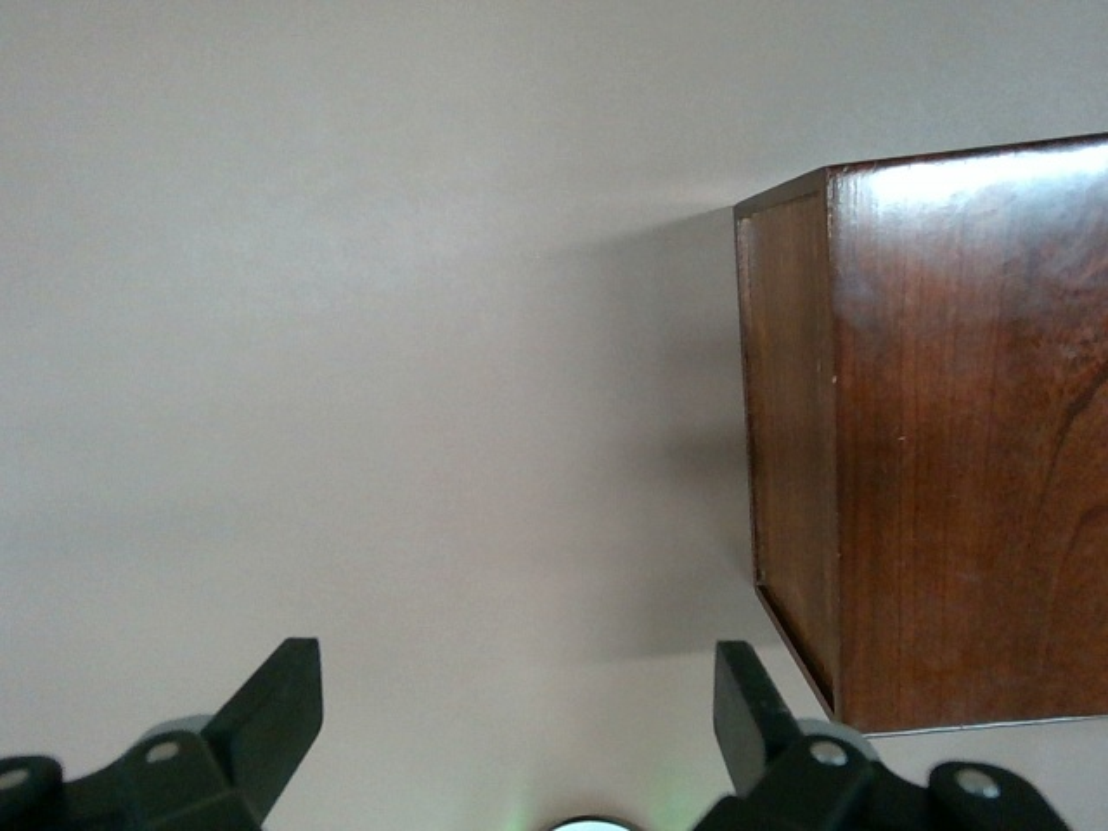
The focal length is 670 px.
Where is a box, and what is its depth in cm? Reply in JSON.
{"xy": [935, 433], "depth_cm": 37.5}
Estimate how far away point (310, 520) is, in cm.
62.1
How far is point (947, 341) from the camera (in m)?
0.365
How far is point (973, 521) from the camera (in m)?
0.386
